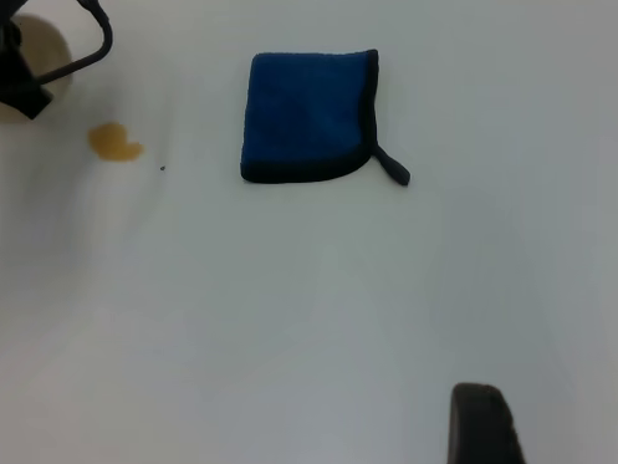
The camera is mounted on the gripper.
Operator: Find the distance between the rag at (307,115) and the camera. In centimeters, please.
Robot: 60.2 centimetres.
Operator: Is the spot at pixel (423,129) nearer the camera than the spot at pixel (399,386), or is it the reverse?
Robot: The spot at pixel (399,386).
Operator: What's the depth of the spot at pixel (40,280) in this frame, in centimeters?
Robot: 56.1 centimetres.
Operator: quick q: the spot at pixel (440,18) farther from cam than the spot at pixel (163,309)? (yes/no)
Robot: Yes.
Operator: From where this photo was taken, how far away is the spot at pixel (183,118), in centimeters?
Robot: 63.1 centimetres.
Operator: In this picture, how far from the camera is the spot at pixel (502,459), in centimeters?
Robot: 10.0 centimetres.
